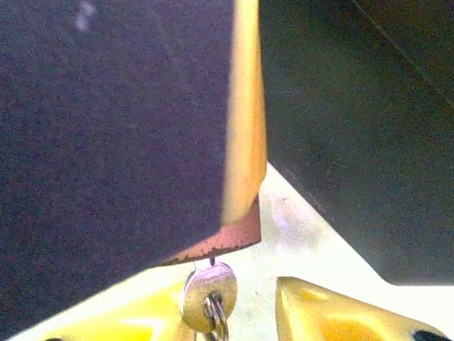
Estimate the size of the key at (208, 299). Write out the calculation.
Real span ≈ 1.3 cm
Endpoints: (202, 333), (216, 261)
Span in pixels = √((216 − 202)² + (333 − 261)²) = 73 px
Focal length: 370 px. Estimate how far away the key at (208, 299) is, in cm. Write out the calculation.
Depth = focal length × real span / span in pixels = 370 × 1.3 / 73 = 6.6 cm
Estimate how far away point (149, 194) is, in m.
0.032
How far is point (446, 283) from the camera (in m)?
0.109
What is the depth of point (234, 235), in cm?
7.4
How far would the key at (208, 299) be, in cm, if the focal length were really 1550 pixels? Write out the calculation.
Depth = focal length × real span / span in pixels = 1550 × 1.3 / 73 = 27.6 cm
